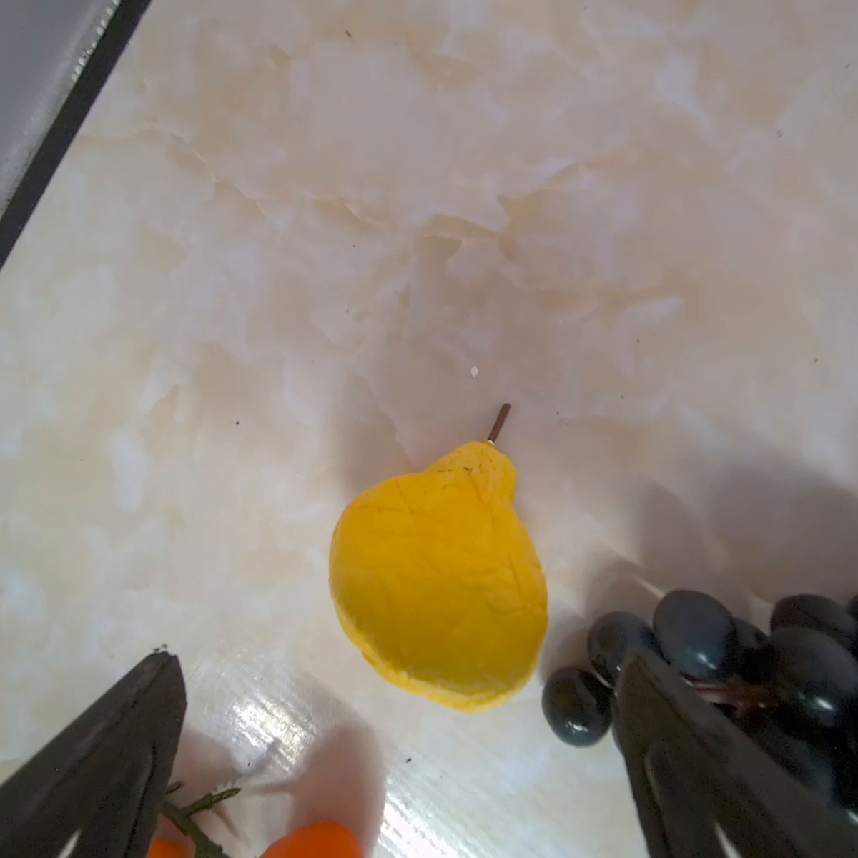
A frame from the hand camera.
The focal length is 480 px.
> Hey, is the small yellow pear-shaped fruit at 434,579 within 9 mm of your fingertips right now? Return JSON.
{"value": false}
